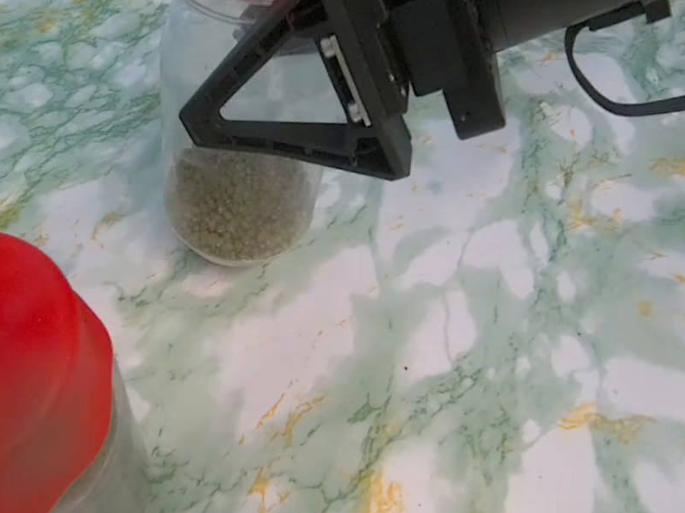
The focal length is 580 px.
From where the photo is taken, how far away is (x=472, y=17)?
16.5 cm

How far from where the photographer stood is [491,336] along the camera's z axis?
0.997 feet

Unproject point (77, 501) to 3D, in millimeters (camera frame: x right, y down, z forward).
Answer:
(-72, 63, 147)

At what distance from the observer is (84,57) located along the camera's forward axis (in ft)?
1.187

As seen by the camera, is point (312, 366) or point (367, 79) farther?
point (312, 366)

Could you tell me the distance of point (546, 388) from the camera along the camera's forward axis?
0.295 meters

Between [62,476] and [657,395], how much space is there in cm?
26.7

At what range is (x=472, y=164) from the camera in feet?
1.196

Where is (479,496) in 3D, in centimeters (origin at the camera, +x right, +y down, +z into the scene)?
(5.2, 9.2, 26.1)

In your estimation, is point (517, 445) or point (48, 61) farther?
point (48, 61)

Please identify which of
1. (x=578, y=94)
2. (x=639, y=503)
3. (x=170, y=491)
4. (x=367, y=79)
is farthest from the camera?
(x=578, y=94)

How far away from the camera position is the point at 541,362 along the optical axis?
302mm

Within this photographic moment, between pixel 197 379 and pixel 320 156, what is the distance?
0.120 m

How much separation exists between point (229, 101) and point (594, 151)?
0.264m

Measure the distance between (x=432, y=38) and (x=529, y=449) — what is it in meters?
0.179

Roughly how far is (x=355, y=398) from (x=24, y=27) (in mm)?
329

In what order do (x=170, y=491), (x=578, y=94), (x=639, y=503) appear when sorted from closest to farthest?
(x=170, y=491)
(x=639, y=503)
(x=578, y=94)

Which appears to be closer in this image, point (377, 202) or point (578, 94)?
point (377, 202)

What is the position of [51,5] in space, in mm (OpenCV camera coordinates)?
(-215, -176, 387)

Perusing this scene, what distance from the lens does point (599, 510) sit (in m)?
0.269

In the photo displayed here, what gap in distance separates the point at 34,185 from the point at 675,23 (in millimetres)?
455

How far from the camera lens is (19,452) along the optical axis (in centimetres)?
11.5

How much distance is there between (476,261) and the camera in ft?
1.069
